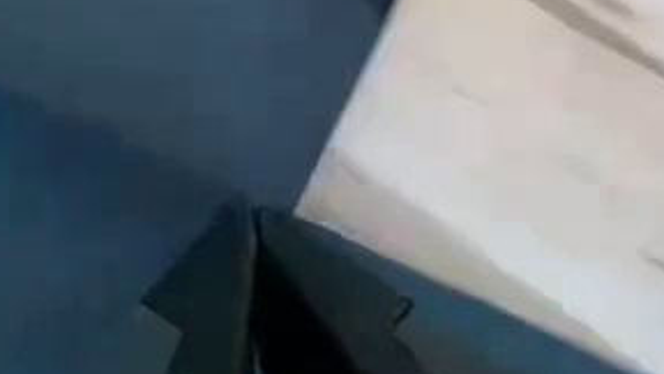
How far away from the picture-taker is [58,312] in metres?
0.11

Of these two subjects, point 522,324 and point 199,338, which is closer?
point 199,338

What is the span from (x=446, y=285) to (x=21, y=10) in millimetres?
77

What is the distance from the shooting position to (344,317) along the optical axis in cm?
7.4

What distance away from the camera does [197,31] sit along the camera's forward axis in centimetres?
11.1

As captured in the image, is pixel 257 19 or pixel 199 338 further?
pixel 257 19

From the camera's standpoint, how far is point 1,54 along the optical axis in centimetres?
10.3

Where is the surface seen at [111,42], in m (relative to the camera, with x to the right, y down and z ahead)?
(-0.033, -0.022, 0.108)

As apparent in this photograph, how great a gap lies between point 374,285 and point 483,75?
53mm

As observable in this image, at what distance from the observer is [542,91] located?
12.6 centimetres

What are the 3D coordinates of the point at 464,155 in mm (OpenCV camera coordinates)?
(20, -5, 122)

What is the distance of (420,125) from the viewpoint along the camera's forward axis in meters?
0.12

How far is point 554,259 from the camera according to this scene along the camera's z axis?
12.5 centimetres

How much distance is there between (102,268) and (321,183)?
0.116 feet

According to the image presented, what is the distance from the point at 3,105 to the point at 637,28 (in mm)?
102

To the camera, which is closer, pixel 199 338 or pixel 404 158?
pixel 199 338

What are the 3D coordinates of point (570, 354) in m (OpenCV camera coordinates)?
(0.035, 0.025, 0.125)

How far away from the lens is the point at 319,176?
0.12 m

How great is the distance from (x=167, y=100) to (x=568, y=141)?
64 mm

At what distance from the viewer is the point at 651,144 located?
0.13 meters
